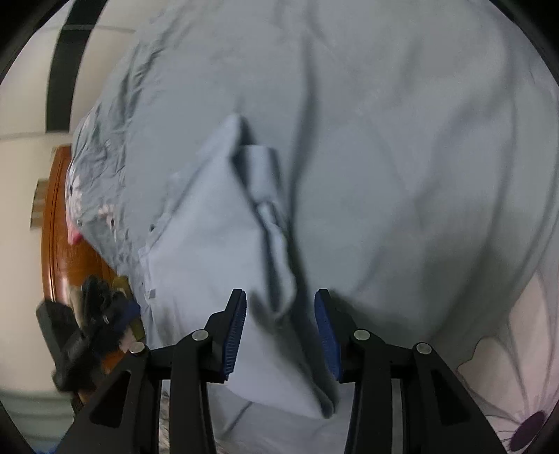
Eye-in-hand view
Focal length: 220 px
Q1. Estimate depth: the surface at (131,92). Round it. Use a full sentence.
A1. The estimated depth of the surface at (131,92) from the camera is 14 inches.

Q2. What's the depth of the surface at (382,136) in this frame? Round it. Use a full sentence.
A2. Looking through the camera, the surface at (382,136) is about 4 inches away.

Q3. How far from the camera would you say the surface at (112,219) is? Round it. Tell me briefly.
A3. The camera depth at the surface at (112,219) is 26 inches.

Q4. Which of the surface at (255,102) and the surface at (437,271) is at the front, depth-wise? Use a full sentence.
A4. Measured from the camera, the closer of the surface at (255,102) and the surface at (437,271) is the surface at (437,271).

Q5. Tell me the distance between the camera and the surface at (388,75). Round it. Tell me briefly.
A5. The depth of the surface at (388,75) is 3 inches.

Q6. Roughly how far is the surface at (112,219) from the surface at (437,271) in the actual scene? Round it. Use a full sentence.
A6. The straight-line distance between the surface at (112,219) and the surface at (437,271) is 37 inches.

Q7. What's the 3D distance the surface at (131,92) to the surface at (375,125)? Round it. Use a full sentence.
A7. From the surface at (131,92) to the surface at (375,125) it is 24 inches.

Q8. distance from the surface at (388,75) to the surface at (255,102)? Round it. Use a full sentence.
A8. The actual distance between the surface at (388,75) and the surface at (255,102) is close to 4 inches.

